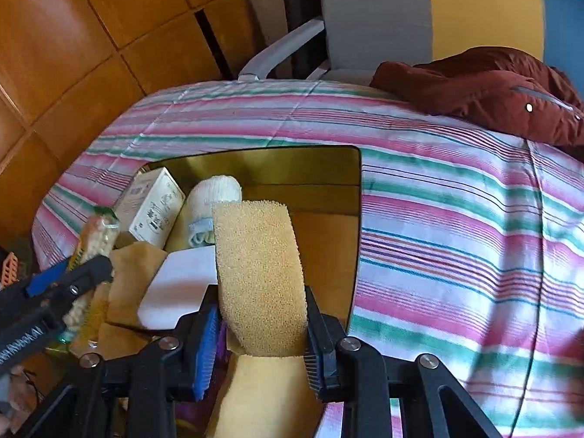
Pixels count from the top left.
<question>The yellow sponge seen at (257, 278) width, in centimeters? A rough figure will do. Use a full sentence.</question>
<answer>The real-world width of the yellow sponge seen at (257, 278) is close to 3 centimeters.</answer>
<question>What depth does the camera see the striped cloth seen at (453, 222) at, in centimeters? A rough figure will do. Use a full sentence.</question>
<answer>The striped cloth seen at (453, 222) sits 19 centimeters from the camera.</answer>
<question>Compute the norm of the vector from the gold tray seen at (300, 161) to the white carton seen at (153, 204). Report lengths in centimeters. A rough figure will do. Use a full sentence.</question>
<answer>The actual distance between the gold tray seen at (300, 161) and the white carton seen at (153, 204) is close to 16 centimeters.</answer>
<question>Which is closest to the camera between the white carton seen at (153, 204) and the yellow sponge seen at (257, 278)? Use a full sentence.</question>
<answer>Of the yellow sponge seen at (257, 278) and the white carton seen at (153, 204), the one nearer the lens is the yellow sponge.</answer>
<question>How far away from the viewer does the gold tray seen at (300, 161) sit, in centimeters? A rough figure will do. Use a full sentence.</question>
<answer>The camera sees the gold tray seen at (300, 161) at a depth of 25 centimeters.</answer>
